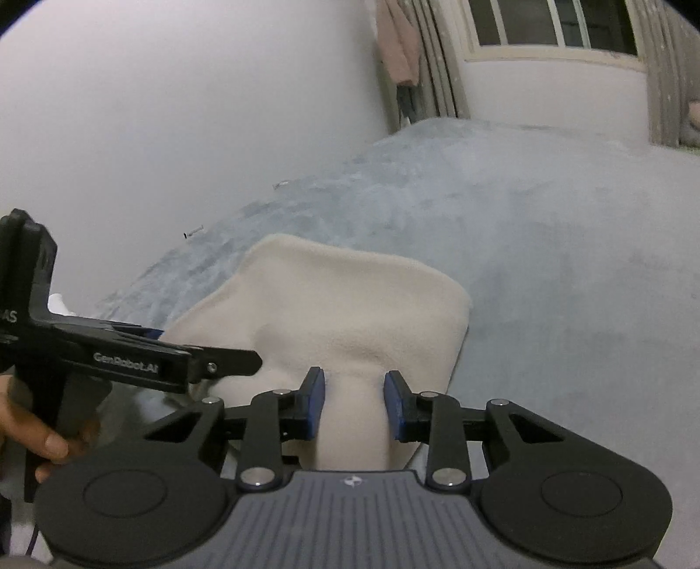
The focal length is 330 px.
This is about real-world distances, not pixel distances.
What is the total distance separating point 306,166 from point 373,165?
1.062m

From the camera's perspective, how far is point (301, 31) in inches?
53.12

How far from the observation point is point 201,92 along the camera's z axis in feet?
3.342

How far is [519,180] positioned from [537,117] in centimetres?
205.3

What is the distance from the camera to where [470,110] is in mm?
2023

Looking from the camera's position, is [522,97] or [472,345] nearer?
[472,345]

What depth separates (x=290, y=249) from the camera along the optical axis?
0.665ft

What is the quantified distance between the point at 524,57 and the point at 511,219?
2.329 m

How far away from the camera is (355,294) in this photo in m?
0.174

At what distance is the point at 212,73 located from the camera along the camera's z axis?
103.1cm

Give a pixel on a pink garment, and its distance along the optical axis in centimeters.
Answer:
[396,47], 165.5 centimeters

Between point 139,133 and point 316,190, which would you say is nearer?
point 316,190

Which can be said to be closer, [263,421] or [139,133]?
[263,421]

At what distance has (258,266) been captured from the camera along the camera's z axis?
211mm

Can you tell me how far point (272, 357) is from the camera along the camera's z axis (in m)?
0.165

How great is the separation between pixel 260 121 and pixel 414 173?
109.4 cm

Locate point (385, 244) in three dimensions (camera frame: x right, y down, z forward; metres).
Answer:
(0.037, -0.063, 0.346)

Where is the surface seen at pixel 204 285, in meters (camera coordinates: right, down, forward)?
(-0.173, -0.022, 0.354)
